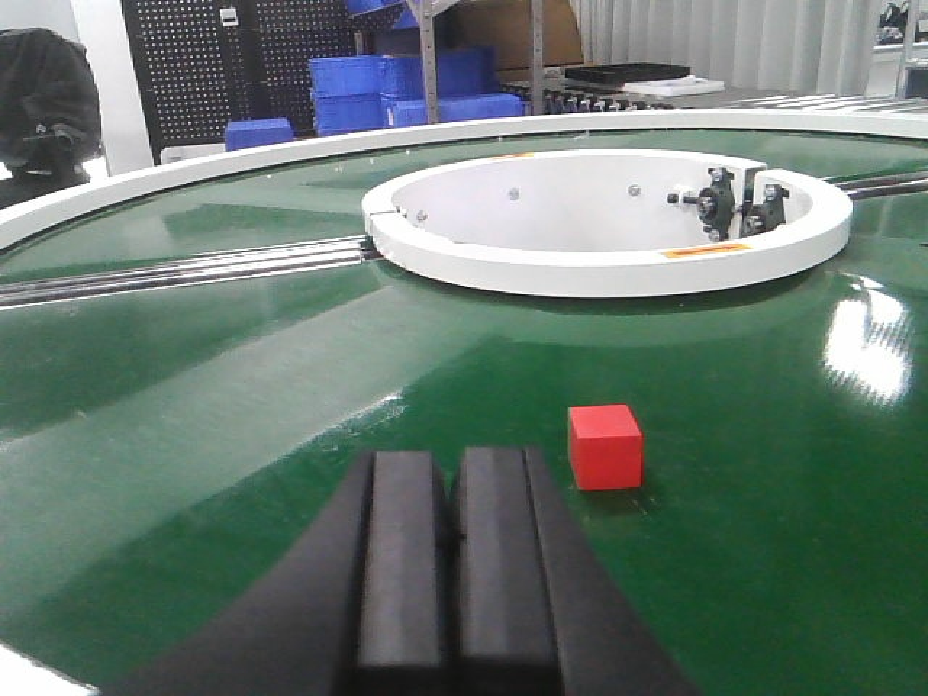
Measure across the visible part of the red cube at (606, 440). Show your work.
Real span: about 4.9 cm
Edges: (606, 405), (606, 490)
Span in the image = 490 - 405 = 85 px
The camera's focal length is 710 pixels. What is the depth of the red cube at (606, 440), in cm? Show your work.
Distance from the camera = focal length * real span / span in the image = 710 * 4.9 / 85 = 40.9 cm
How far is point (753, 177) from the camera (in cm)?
101.1
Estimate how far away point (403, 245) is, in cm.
77.0
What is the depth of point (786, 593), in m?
0.328
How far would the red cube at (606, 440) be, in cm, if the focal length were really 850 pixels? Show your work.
Distance from the camera = focal length * real span / span in the image = 850 * 4.9 / 85 = 49.0 cm
